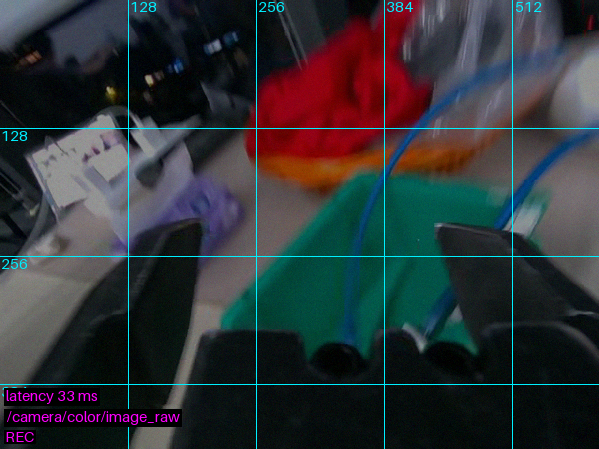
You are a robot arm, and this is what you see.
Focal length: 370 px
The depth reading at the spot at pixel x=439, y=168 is 28 centimetres.
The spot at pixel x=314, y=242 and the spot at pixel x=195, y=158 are 35 centimetres apart.
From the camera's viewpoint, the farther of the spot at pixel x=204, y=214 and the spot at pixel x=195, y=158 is the spot at pixel x=195, y=158.
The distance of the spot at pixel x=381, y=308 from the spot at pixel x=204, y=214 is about 22 centimetres.
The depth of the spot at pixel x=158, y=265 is 7 centimetres.
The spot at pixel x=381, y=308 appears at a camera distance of 22 centimetres.
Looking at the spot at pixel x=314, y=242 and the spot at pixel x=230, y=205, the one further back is the spot at pixel x=230, y=205.
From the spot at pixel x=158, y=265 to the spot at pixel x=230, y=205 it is 32 centimetres.
